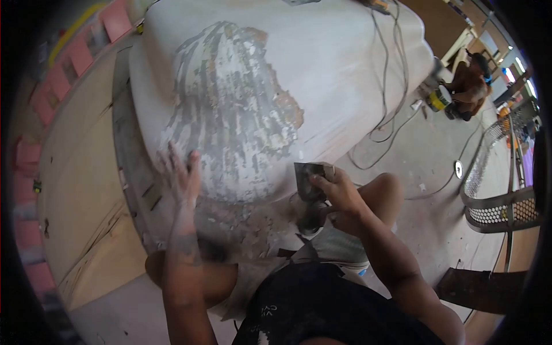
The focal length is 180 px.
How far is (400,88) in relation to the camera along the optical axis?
1.827 ft

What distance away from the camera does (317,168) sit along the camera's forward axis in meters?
0.388

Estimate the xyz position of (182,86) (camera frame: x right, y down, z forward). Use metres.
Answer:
(-0.219, -0.193, 0.332)

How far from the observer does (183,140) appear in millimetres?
417

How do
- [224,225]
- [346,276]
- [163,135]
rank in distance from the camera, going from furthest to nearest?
1. [224,225]
2. [163,135]
3. [346,276]

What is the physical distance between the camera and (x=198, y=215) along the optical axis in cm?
74.2

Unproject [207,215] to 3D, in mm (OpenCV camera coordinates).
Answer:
(-321, 208, 749)

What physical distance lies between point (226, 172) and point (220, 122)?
0.121 meters

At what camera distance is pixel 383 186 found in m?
0.394

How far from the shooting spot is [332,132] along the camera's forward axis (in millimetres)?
477

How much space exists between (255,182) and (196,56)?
1.089ft

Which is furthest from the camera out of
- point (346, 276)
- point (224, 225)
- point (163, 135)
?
point (224, 225)

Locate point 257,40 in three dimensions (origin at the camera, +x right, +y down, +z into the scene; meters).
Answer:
(-0.043, -0.280, 0.304)

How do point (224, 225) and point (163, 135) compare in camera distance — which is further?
point (224, 225)

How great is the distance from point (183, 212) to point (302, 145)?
0.326m

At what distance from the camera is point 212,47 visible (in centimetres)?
28.9

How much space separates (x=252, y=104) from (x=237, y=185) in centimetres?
19.8

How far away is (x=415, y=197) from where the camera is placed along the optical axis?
792 millimetres

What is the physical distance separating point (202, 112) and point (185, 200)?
0.691ft

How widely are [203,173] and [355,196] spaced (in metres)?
0.351

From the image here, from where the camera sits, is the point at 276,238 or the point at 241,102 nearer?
the point at 241,102

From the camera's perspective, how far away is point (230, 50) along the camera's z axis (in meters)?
0.296
